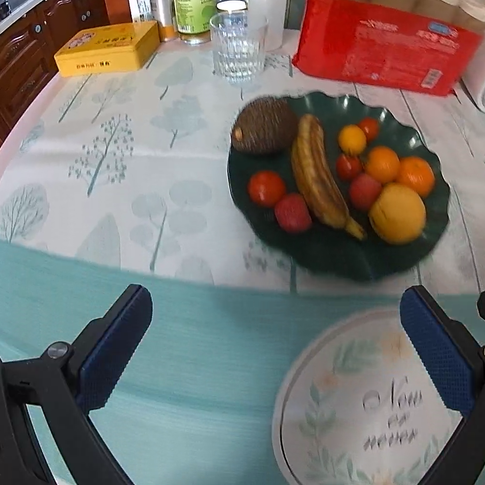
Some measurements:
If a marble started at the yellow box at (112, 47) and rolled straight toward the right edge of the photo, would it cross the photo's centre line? yes
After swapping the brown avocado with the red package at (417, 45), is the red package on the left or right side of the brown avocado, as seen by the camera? left
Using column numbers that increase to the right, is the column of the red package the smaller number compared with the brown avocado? no
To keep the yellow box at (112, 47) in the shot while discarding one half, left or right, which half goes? right
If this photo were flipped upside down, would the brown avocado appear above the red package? yes
